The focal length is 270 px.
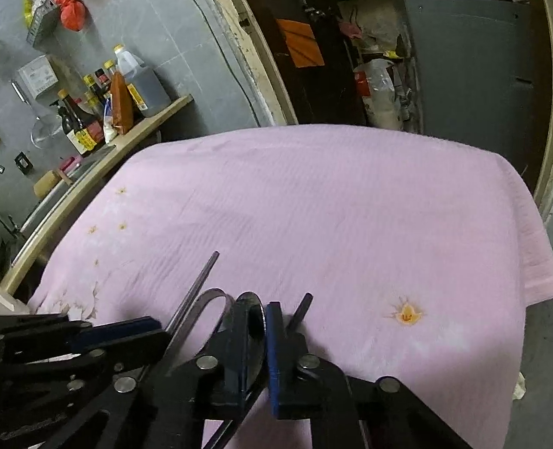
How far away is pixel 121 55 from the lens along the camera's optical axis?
525 mm

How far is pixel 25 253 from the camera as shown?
36.3 centimetres

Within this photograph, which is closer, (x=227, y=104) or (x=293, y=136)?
(x=293, y=136)

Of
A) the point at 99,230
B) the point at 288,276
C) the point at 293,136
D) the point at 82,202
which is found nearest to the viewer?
the point at 288,276

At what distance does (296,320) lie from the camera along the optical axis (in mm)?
120

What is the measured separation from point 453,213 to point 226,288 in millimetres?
140

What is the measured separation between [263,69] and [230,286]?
556 mm

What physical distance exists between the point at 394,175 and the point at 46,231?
58.6cm

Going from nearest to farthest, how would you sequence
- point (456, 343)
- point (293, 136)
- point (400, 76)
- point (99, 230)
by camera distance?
1. point (456, 343)
2. point (293, 136)
3. point (99, 230)
4. point (400, 76)

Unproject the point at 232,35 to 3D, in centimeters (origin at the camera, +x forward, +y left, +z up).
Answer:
(48.2, 8.7, 43.0)

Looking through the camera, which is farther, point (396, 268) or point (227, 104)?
point (227, 104)

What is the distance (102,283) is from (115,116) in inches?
25.58

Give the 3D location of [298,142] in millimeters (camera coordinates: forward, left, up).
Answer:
(217, -19, 70)

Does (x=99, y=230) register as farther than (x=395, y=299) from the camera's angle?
Yes

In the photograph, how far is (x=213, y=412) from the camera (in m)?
0.06

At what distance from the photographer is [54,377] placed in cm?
6.5

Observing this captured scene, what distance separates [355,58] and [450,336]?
4.864 ft

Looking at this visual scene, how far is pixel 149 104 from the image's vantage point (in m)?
0.61

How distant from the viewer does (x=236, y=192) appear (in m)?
0.20

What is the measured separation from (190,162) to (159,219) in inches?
2.99

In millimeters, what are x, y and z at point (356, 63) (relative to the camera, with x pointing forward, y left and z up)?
(1192, -446, 870)

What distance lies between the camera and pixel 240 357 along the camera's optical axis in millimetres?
79

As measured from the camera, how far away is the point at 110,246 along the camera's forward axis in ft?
0.74
